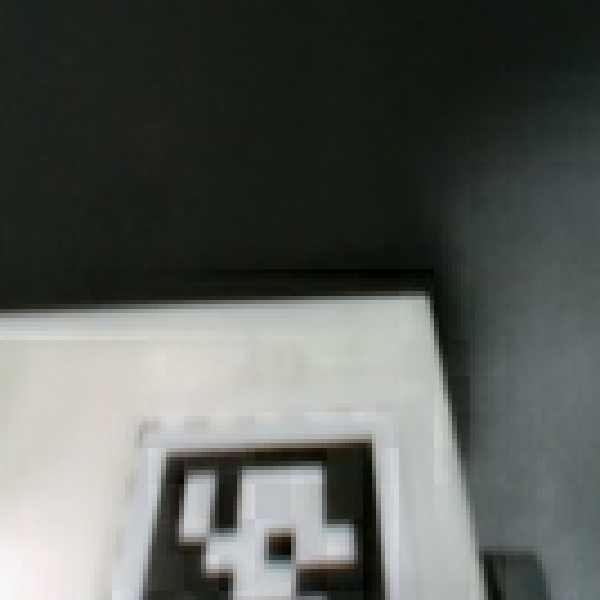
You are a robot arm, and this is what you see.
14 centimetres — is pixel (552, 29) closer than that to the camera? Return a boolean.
True

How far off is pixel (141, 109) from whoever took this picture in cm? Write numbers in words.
Eight centimetres

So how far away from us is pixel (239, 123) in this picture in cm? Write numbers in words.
Eight centimetres

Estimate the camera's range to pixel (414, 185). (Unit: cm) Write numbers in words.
Eight centimetres

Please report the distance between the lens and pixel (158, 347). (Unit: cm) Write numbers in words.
Eight centimetres

